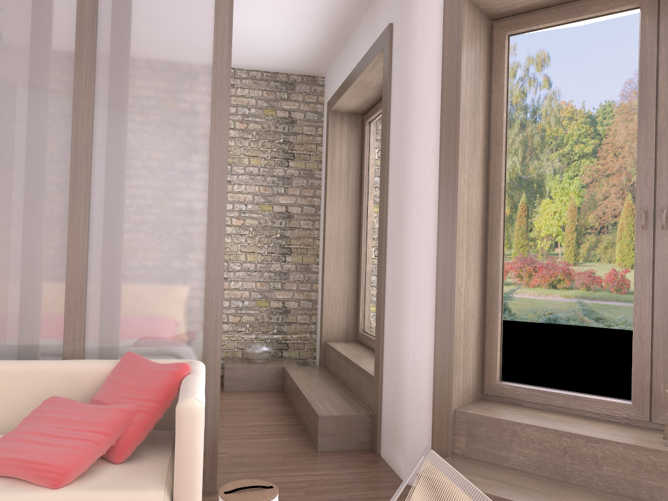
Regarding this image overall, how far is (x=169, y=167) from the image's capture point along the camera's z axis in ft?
10.2

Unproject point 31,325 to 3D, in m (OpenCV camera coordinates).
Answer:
(-1.56, 0.39, 2.99)

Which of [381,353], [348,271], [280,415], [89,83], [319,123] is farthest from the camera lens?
[319,123]

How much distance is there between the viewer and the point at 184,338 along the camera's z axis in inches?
122

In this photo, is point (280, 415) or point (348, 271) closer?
point (280, 415)

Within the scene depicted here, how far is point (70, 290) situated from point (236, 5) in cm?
268

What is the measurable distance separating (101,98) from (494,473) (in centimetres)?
278

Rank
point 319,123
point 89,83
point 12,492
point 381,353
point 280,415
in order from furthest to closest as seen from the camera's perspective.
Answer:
point 319,123, point 280,415, point 381,353, point 89,83, point 12,492

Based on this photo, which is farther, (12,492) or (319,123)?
(319,123)

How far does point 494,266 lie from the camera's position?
3.42 meters

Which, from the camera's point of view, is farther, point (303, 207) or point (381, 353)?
point (303, 207)

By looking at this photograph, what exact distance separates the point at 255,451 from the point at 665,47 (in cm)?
334

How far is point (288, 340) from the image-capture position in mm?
6069

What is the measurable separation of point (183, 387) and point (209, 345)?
0.79 meters

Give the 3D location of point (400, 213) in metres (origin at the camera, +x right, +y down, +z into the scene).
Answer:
(0.41, -0.23, 3.59)

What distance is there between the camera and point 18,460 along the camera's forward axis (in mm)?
2078

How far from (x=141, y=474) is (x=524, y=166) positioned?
2548 millimetres

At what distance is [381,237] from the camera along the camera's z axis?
12.7 feet

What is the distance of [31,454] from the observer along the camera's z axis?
82.9 inches

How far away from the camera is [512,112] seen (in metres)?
3.40

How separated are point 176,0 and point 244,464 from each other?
8.95 feet

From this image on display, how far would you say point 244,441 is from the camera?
13.2 feet

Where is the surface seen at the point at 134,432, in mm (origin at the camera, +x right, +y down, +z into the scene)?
(-811, 739, 2353)
